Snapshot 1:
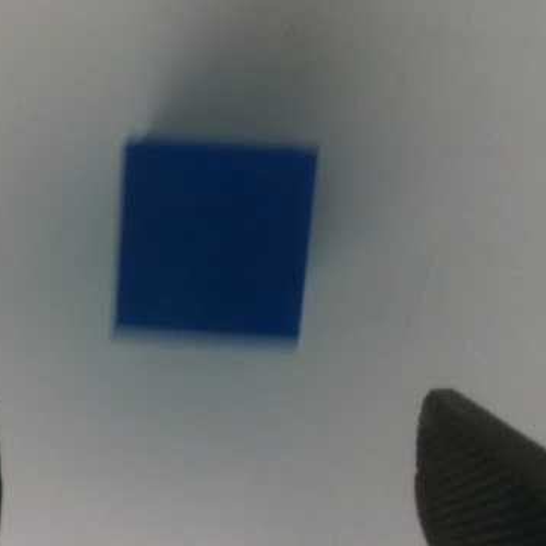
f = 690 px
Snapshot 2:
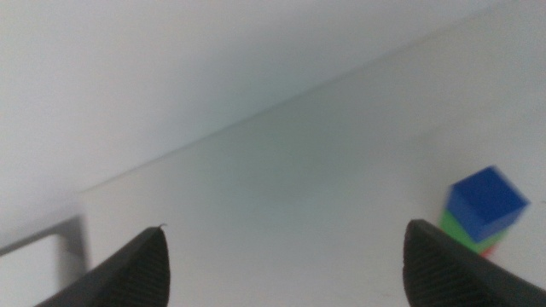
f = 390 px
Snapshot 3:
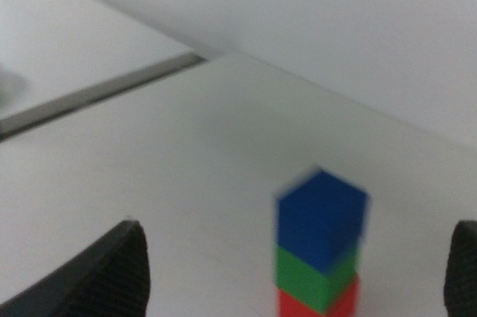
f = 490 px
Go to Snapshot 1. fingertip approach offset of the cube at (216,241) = 6 cm.
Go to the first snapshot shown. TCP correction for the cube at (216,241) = 0 cm to the right, 2 cm up.
